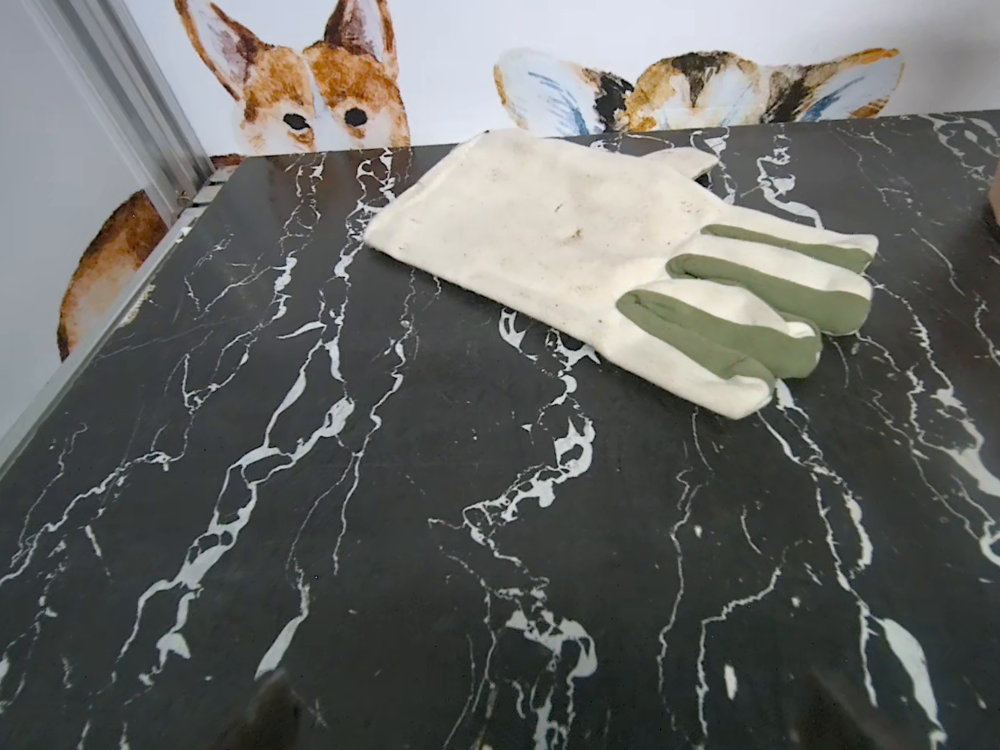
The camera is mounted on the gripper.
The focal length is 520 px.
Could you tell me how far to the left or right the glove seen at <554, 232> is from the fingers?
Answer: 0.2 cm to the left
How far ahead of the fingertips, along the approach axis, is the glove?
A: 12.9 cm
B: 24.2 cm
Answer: B: 24.2 cm
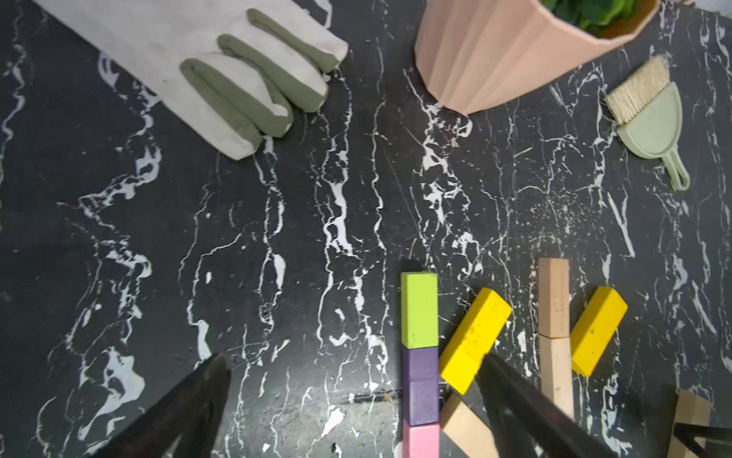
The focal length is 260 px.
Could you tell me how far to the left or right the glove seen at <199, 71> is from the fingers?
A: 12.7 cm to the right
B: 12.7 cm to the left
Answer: B: 12.7 cm to the left
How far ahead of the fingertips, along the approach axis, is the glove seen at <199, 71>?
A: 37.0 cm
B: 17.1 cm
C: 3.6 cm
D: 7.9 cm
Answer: B: 17.1 cm
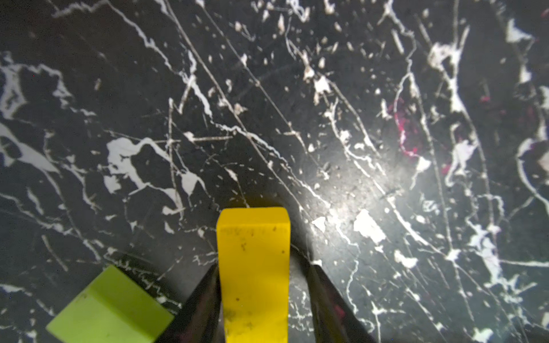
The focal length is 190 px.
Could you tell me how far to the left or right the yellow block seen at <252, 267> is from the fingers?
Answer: 0.7 cm to the left
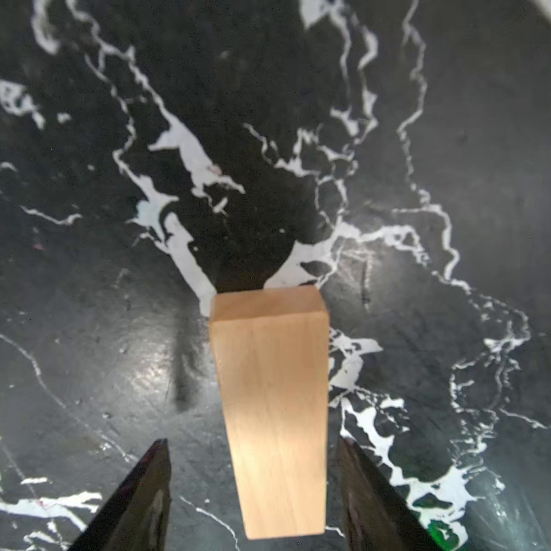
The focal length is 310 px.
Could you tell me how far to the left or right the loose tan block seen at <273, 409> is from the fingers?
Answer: 0.4 cm to the right
